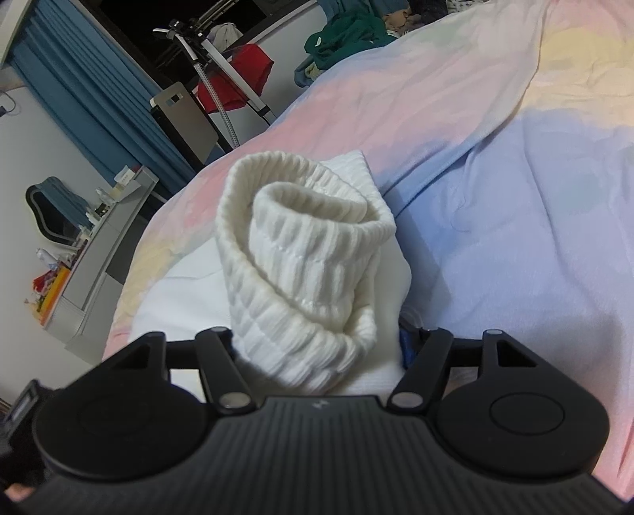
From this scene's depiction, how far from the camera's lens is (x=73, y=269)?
102.9cm

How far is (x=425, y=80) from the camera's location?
358 mm

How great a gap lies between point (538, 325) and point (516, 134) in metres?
0.19

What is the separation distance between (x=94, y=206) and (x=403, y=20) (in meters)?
2.18

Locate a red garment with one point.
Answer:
[253,65]

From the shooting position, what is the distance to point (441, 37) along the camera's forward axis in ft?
1.35

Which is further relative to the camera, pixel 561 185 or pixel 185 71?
pixel 185 71

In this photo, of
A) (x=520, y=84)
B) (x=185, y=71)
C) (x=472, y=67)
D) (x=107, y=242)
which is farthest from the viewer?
(x=185, y=71)

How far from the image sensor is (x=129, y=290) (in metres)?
0.57

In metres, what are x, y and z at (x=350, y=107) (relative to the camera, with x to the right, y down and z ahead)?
(0.043, -0.223, 0.427)

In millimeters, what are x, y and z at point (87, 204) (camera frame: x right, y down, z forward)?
(-1602, -307, 1515)

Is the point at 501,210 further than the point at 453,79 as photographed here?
No

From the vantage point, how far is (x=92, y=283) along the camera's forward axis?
3.584 feet

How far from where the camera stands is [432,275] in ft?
0.65

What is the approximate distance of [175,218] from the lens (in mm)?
591

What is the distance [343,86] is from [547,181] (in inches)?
15.65

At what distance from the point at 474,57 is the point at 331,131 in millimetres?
261

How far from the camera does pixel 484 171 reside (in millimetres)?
220

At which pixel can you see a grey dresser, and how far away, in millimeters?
[99, 245], 1202 millimeters
